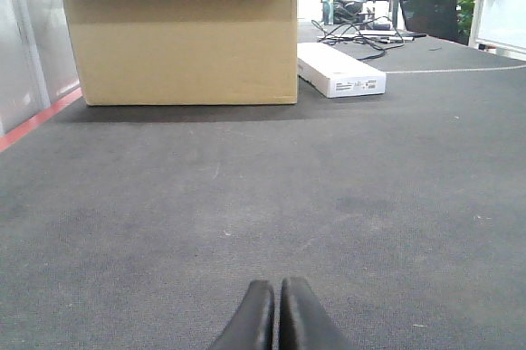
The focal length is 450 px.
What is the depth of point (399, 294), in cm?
37.6
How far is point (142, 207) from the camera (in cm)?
53.7
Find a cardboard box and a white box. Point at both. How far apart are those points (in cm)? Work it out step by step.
Cardboard box: at (143, 52), depth ≈ 80.9 cm
White box: at (337, 79), depth ≈ 88.4 cm
Offset in the image plane ≈ 36.0 cm
Depth offset = 88.4 - 80.9 = 7.5 cm
Distance = sqrt(offset in the image plane^2 + depth offset^2) = sqrt(36.0^2 + 7.5^2) = 36.8 cm
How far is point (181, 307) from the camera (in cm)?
36.5
